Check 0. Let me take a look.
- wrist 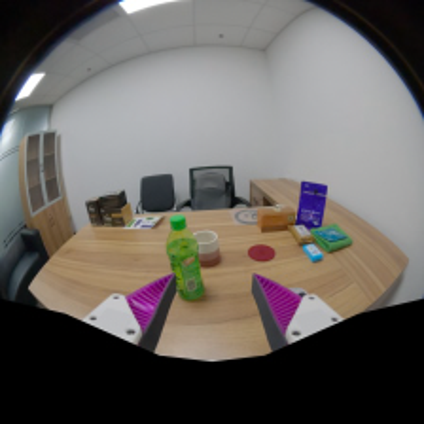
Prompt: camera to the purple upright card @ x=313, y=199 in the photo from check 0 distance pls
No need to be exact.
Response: ~575 millimetres

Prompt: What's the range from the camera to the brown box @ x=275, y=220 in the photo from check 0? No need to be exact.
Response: ~597 millimetres

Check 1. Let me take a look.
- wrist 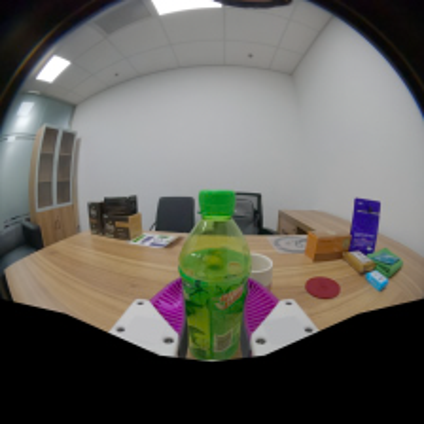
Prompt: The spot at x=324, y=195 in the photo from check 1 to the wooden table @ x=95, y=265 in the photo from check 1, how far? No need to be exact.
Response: ~1647 millimetres

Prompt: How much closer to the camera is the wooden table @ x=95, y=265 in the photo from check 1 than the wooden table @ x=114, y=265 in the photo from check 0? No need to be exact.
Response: 106 millimetres

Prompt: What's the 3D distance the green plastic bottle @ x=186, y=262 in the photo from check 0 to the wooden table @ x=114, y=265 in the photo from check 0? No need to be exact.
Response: ~323 millimetres

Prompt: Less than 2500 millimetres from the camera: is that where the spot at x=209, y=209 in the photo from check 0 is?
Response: Yes

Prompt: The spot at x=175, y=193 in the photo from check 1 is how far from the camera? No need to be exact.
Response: ~1763 millimetres

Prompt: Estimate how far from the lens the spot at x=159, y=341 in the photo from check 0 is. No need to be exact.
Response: ~228 millimetres

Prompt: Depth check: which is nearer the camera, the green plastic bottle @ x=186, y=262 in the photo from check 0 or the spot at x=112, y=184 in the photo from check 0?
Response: The green plastic bottle @ x=186, y=262 in the photo from check 0

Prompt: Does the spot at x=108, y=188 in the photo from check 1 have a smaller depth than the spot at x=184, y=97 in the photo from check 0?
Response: No

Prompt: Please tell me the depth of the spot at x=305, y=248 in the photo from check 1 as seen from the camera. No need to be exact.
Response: ~447 millimetres

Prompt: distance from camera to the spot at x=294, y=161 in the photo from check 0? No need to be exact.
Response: ~1434 millimetres

